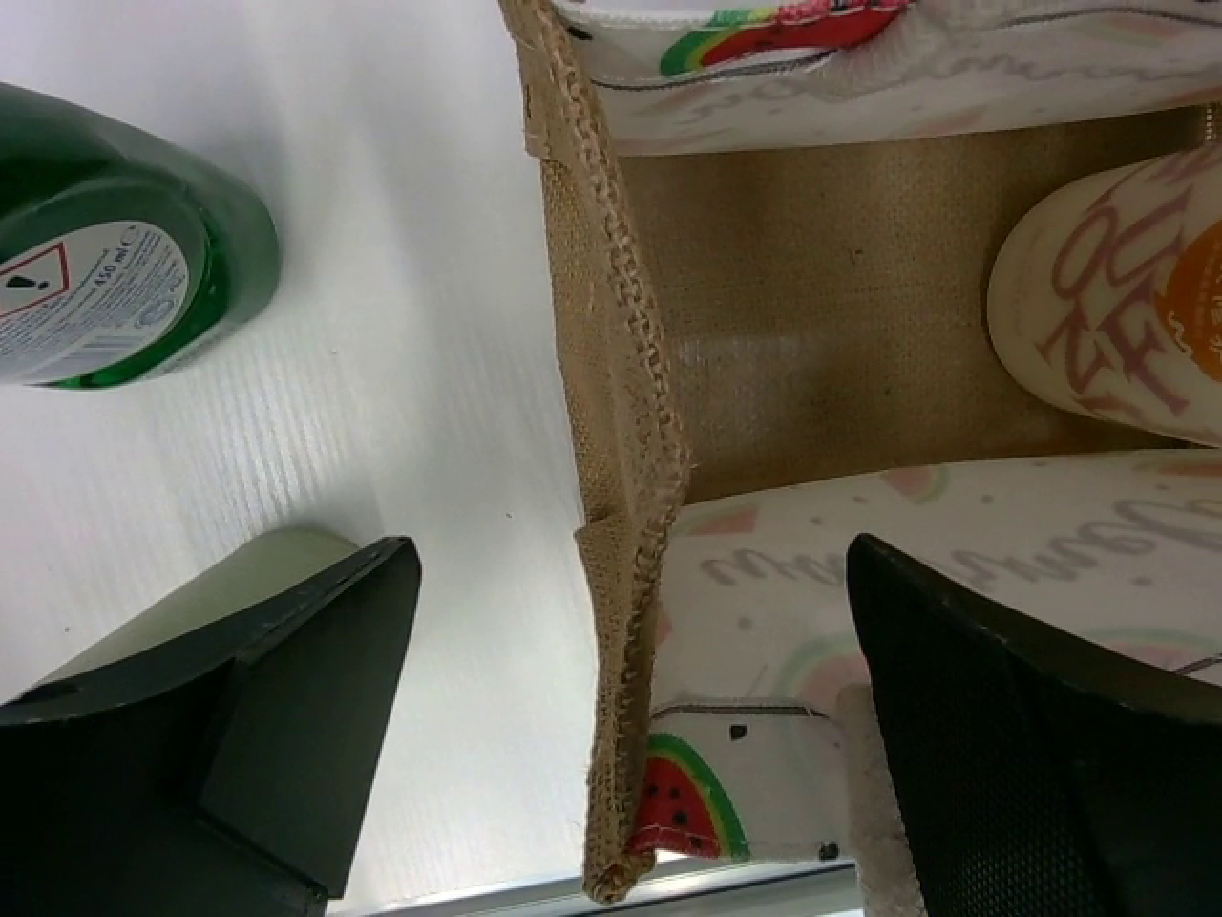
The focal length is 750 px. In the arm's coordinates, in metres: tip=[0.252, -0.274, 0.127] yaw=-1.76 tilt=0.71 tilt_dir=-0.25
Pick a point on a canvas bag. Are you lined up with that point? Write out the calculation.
Canvas bag: at (770, 314)
Going straight down, the gripper lands at: (613, 462)
Gap right in the picture ≈ 0.052 m
Gap up in the picture ≈ 0.050 m
Picture right, in the arm's axes = (cos(yaw), sin(yaw)) = (cos(-1.76), sin(-1.76)) = (-0.188, -0.982)
Picture up, in the arm's axes = (-sin(yaw), cos(yaw)) = (0.982, -0.188)
Move = gap right · picture right + gap up · picture up = 0.052 · (-0.188, -0.982) + 0.050 · (0.982, -0.188) = (0.039, -0.060) m
Goal = tip + move = (0.252, -0.274) + (0.039, -0.060) = (0.291, -0.334) m
Length of the move = √(0.039² + (-0.060)²) = 0.072 m
Lined up (within 0.02 m)? 0.072 ≥ 0.02, so no
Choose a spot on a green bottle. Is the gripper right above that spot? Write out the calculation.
Green bottle: at (138, 253)
Going straight down, the gripper lands at: (613, 462)
Gap right in the picture ≈ -0.110 m
Gap up in the picture ≈ 0.063 m
Picture right, in the arm's axes = (cos(yaw), sin(yaw)) = (cos(-1.76), sin(-1.76)) = (-0.188, -0.982)
Picture up, in the arm's axes = (-sin(yaw), cos(yaw)) = (0.982, -0.188)
Move = gap right · picture right + gap up · picture up = -0.110 · (-0.188, -0.982) + 0.063 · (0.982, -0.188) = (0.083, 0.096) m
Goal = tip + move = (0.252, -0.274) + (0.083, 0.096) = (0.335, -0.178) m
Length of the move = √(0.083² + 0.096²) = 0.127 m
Lined up (within 0.02 m)? 0.127 ≥ 0.02, so no
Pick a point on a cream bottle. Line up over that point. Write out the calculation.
Cream bottle: at (1104, 287)
Going straight down, the gripper lands at: (613, 462)
Gap right in the picture ≈ 0.120 m
Gap up in the picture ≈ 0.055 m
Picture right, in the arm's axes = (cos(yaw), sin(yaw)) = (cos(-1.76), sin(-1.76)) = (-0.188, -0.982)
Picture up, in the arm's axes = (-sin(yaw), cos(yaw)) = (0.982, -0.188)
Move = gap right · picture right + gap up · picture up = 0.120 · (-0.188, -0.982) + 0.055 · (0.982, -0.188) = (0.031, -0.128) m
Goal = tip + move = (0.252, -0.274) + (0.031, -0.128) = (0.283, -0.402) m
Length of the move = √(0.031² + (-0.128)²) = 0.132 m
Lined up already (within 0.02 m)? 0.132 ≥ 0.02, so no
